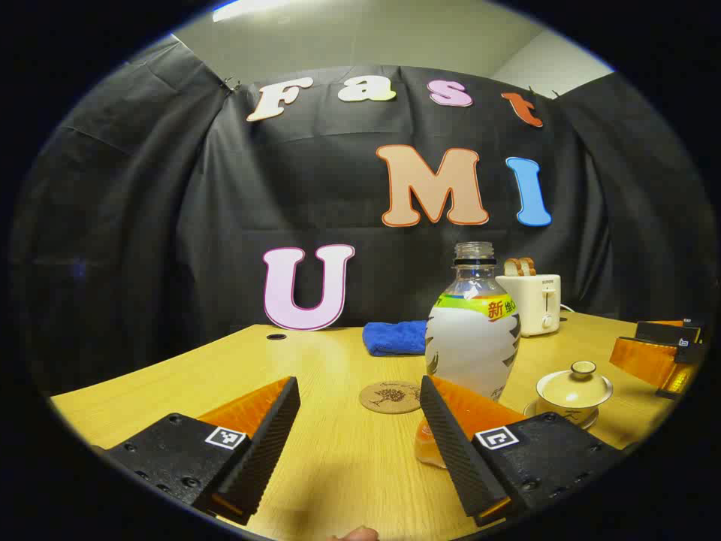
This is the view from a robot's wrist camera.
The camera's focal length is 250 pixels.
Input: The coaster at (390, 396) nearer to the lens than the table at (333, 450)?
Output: no
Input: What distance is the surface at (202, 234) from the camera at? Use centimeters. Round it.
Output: about 71 centimeters
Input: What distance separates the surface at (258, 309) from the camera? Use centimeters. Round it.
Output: about 70 centimeters
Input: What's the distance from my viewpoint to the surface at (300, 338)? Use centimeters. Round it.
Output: about 57 centimeters
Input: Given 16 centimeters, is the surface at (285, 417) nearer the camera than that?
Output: yes
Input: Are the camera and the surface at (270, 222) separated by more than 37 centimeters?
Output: yes
